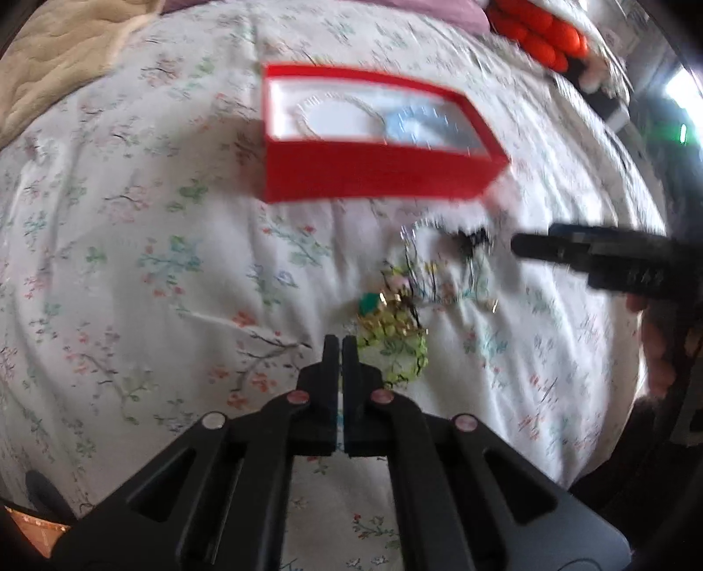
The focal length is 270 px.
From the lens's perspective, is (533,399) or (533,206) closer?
(533,399)

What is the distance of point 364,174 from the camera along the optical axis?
161 mm

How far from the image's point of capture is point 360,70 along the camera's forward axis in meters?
0.165

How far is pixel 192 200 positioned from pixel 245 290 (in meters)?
0.073

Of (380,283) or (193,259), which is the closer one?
(193,259)

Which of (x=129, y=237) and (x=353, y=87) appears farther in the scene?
(x=353, y=87)

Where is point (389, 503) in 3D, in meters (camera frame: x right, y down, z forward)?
(0.028, 0.131, 0.114)

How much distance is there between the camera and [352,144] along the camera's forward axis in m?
0.134

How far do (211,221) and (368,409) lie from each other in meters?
0.138

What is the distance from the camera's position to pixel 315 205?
0.584ft

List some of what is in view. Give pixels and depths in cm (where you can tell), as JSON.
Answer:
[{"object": "bare floral bedspread", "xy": [132, 272], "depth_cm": 13.3}, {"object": "red box", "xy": [373, 176], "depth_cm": 16.4}, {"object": "green bead bracelet", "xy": [398, 352]}]

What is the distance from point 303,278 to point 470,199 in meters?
0.161

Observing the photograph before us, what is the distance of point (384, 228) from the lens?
181mm

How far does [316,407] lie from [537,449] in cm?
19.8

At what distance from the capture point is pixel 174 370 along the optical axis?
122mm

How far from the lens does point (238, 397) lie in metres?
0.125

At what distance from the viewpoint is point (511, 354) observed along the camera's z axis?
165 mm

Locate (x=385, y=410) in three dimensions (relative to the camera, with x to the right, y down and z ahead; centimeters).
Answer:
(1.3, 4.0, 7.3)
